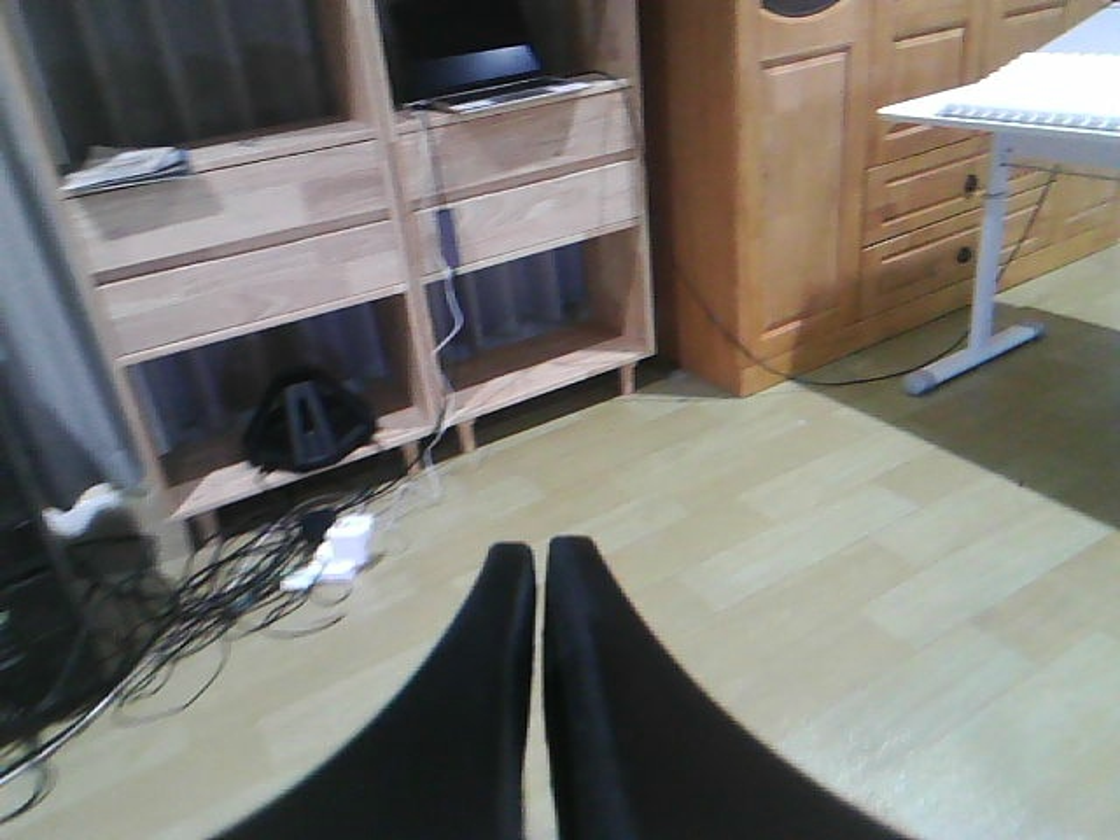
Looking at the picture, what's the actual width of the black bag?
22 centimeters
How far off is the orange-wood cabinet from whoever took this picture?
194 centimeters
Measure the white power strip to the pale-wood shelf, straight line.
58 centimeters
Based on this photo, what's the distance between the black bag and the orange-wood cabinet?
119 centimeters
